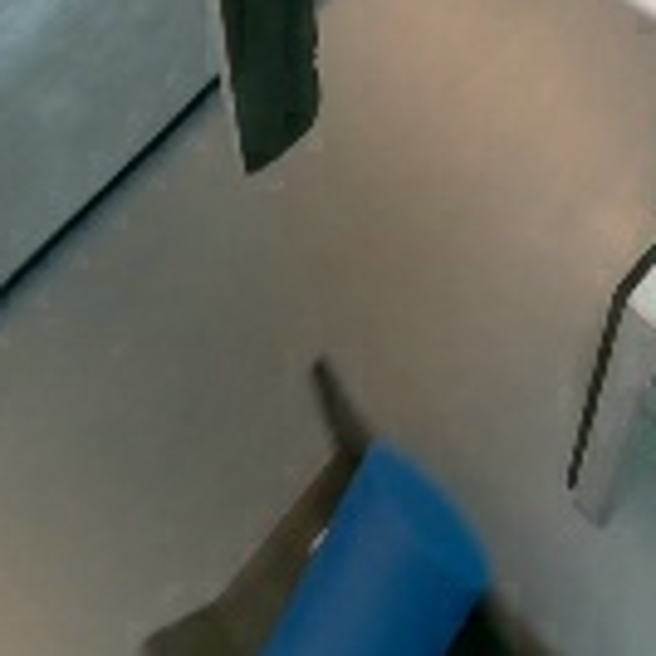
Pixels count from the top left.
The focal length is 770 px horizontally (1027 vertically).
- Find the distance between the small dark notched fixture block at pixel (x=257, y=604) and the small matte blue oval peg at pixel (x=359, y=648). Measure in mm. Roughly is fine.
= 89
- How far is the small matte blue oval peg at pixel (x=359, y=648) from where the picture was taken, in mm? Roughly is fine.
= 244
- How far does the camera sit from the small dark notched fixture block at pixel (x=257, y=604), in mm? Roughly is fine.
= 322
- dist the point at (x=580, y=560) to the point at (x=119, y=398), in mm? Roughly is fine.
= 221
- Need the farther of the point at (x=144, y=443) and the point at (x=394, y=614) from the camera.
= point at (x=144, y=443)
